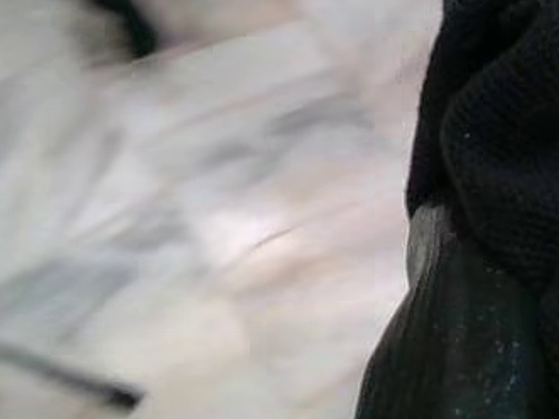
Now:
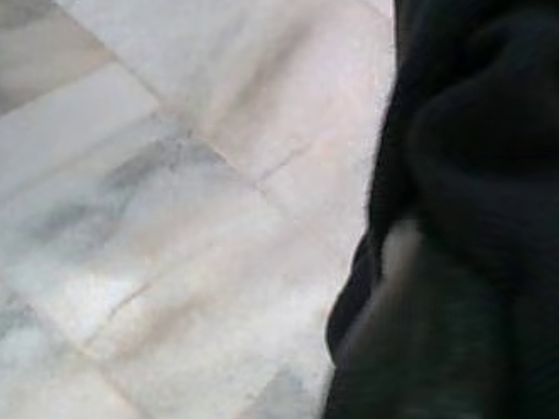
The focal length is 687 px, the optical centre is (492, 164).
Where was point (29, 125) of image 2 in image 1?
[217, 64]
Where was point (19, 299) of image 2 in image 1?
[178, 217]
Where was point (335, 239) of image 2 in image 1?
hidden
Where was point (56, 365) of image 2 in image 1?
[195, 285]
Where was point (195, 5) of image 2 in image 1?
out of view
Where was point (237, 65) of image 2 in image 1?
[408, 39]
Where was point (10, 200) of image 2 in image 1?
[189, 127]
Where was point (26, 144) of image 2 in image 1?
[211, 80]
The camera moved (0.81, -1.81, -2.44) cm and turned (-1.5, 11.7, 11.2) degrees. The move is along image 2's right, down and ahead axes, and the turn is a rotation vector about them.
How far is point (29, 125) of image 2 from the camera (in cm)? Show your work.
Same point in image 1: (217, 64)
Lens distortion: too large to triangulate
Depth ≈ 91.6 cm
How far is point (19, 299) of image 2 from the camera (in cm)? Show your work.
Same point in image 1: (178, 217)
Lens distortion: too large to triangulate
Depth ≈ 80.6 cm
